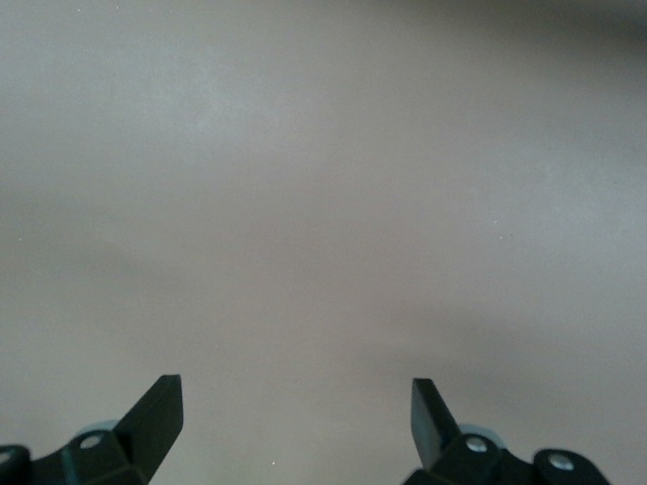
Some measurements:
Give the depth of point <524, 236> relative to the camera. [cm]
54 cm
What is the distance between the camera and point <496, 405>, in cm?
57 cm
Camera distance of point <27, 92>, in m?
0.55 m
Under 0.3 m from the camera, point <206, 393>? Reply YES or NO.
NO
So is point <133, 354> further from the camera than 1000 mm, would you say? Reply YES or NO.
NO
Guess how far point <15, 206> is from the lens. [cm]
57 cm
